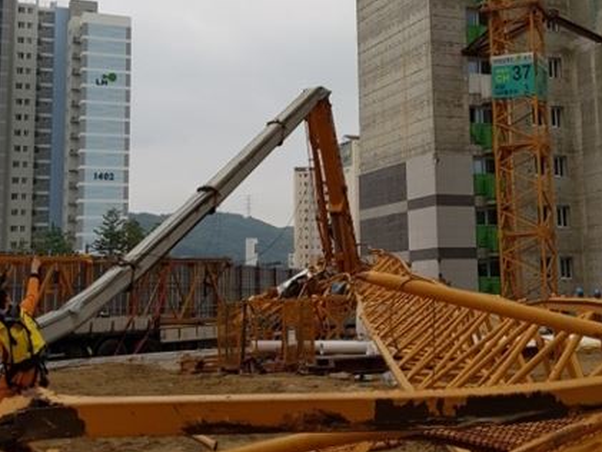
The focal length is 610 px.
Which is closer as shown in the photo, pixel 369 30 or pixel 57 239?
pixel 369 30

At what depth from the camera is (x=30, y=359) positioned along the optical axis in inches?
251

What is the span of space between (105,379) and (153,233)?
3.50m

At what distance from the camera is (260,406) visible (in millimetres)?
2053

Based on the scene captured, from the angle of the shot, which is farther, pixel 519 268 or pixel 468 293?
pixel 519 268

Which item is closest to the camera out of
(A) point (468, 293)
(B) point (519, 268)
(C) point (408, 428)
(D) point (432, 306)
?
(C) point (408, 428)

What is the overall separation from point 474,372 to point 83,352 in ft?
53.8

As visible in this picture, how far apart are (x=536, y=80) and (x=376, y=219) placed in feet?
36.6

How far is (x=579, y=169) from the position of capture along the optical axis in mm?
32293

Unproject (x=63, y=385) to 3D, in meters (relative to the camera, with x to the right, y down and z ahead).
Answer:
(-4.98, 3.38, 13.23)

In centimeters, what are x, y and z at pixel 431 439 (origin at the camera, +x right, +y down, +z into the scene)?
(56, 92, 254)

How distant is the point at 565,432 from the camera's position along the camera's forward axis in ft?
8.81

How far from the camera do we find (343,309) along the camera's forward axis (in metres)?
17.1

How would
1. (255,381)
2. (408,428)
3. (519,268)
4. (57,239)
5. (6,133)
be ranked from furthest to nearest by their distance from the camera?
(6,133), (57,239), (519,268), (255,381), (408,428)

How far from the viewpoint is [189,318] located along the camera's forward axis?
2225 cm

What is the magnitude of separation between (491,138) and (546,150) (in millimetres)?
3868

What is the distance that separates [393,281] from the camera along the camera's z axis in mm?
5465

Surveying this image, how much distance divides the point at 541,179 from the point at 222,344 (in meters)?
19.3

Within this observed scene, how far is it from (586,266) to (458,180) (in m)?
8.57

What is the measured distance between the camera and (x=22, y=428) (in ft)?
6.35

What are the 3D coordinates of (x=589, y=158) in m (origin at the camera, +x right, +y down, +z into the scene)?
(15.56, -3.68, 31.85)

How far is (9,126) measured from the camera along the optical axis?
3145 inches
